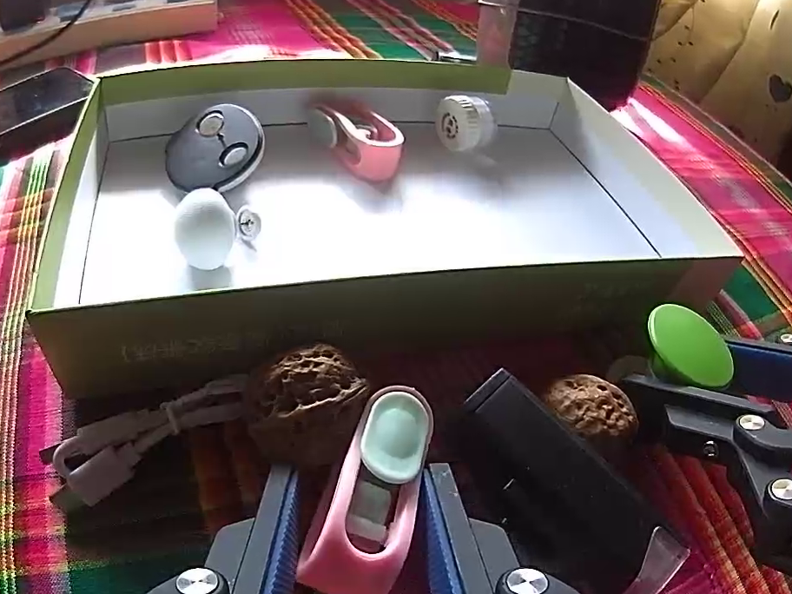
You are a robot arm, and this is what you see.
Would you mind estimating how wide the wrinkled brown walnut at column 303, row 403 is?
27 millimeters

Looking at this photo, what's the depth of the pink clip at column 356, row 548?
100 millimeters

